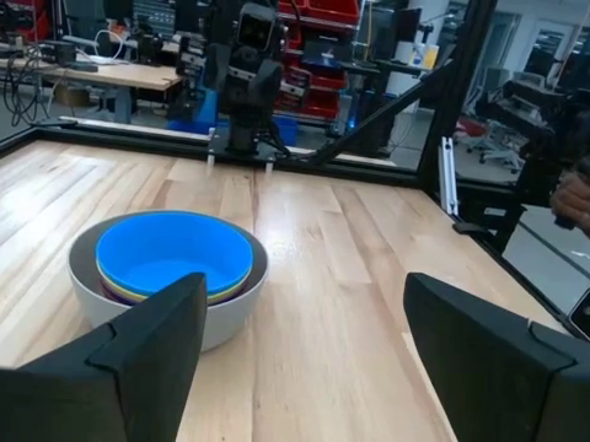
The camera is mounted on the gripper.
<question>What depth does the camera see the spot at (164, 351) at? Use meters.</question>
<answer>about 0.074m</answer>
<question>Is the spot at (144, 143) at less than 1m from the camera? (Y/N)</question>
<answer>Y</answer>
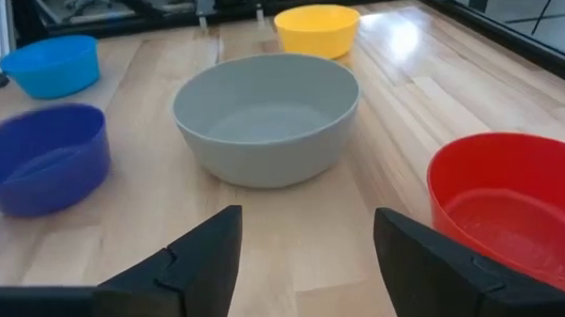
<question>What depth does the camera see the spot at (27, 3) at? Use meters.</question>
<answer>about 0.601m</answer>
<question>Is the spot at (481, 230) at less than 0.09m from the camera? (Y/N)</question>
<answer>N</answer>
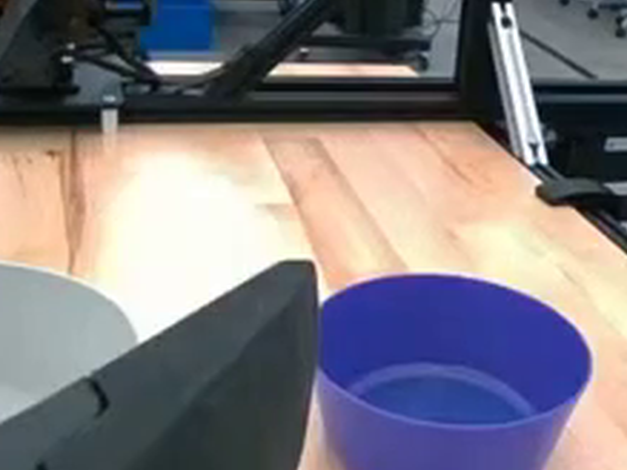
<question>What depth does the camera see the spot at (81, 388) at? Use meters.</question>
<answer>about 0.079m</answer>
<question>Is the spot at (353, 87) at less than 0.6m from the camera? (Y/N)</question>
<answer>N</answer>
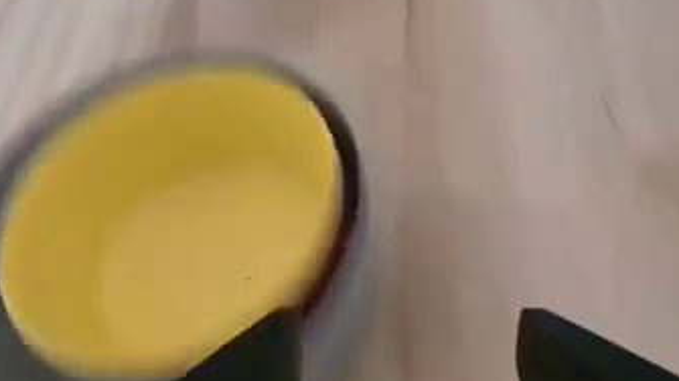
<question>What depth does the camera see the spot at (489, 367) at? Use meters.</question>
<answer>about 0.217m</answer>
<question>Is the spot at (440, 221) at less than 0.39m from the camera? (Y/N)</question>
<answer>Y</answer>
